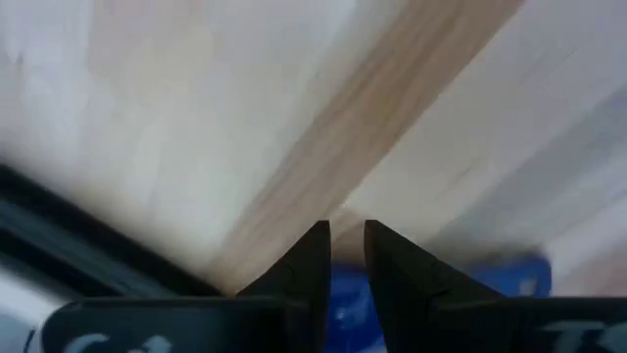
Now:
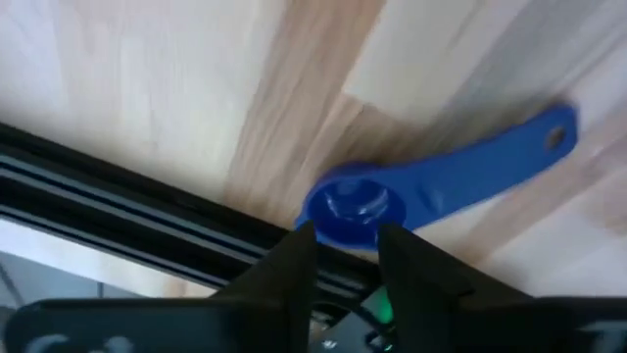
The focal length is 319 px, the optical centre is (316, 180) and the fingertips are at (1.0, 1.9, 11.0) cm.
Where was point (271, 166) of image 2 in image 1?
[259, 254]
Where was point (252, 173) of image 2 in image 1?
[240, 257]
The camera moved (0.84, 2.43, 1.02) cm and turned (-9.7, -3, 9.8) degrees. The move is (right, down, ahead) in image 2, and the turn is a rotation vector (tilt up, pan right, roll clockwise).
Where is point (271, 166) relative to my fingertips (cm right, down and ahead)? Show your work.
In image 1: (259, 254)
Lens distortion: small
With the camera's turn undone = (259, 254) rotated by (9.7, 3, -9.8) degrees = (286, 206)
Disparity in y = 206 - 166 = 40 px
Pixels from centre = 206 - 180 = 26 px
Depth = (focal length · move down - pixels from centre · move ahead) / disparity = (319 · 2.43 - 26 · 1.02) / 40 = (775.17 - 26.52) / 40 = 748.65 / 40 = 18.7 cm
Right of the camera = (x - centre x) · depth / focal length = (271 - 316) · 18.7 / 319 = -2.6 cm
Down from the camera = (y - centre y) · depth / focal length = (166 - 180) · 18.7 / 319 = -0.8 cm
From the fingertips = (right, down, depth) - fingertips = (-2.6, -0.8, 18.7) - (1.0, 1.9, 11.0) = (-3.6, -2.7, 7.7) cm
Between the fingers? no
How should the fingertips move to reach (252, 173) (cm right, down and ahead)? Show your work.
In image 1: (240, 257)
Lens distortion: small
With the camera's turn undone = (240, 257) rotated by (9.7, 3, -9.8) degrees = (268, 211)
Disparity in y = 211 - 173 = 38 px
Pixels from centre = 211 - 180 = 31 px
Depth = (focal length · move down - pixels from centre · move ahead) / disparity = (319 · 2.43 - 31 · 1.02) / 38 = (775.17 - 31.62) / 38 = 743.55 / 38 = 19.6 cm
Right of the camera = (x - centre x) · depth / focal length = (252 - 316) · 19.6 / 319 = -3.9 cm
Down from the camera = (y - centre y) · depth / focal length = (173 - 180) · 19.6 / 319 = -0.4 cm
From the fingertips = (right, down, depth) - fingertips = (-3.9, -0.4, 19.6) - (1.0, 1.9, 11.0) = (-4.9, -2.3, 8.6) cm
Between the fingers? no
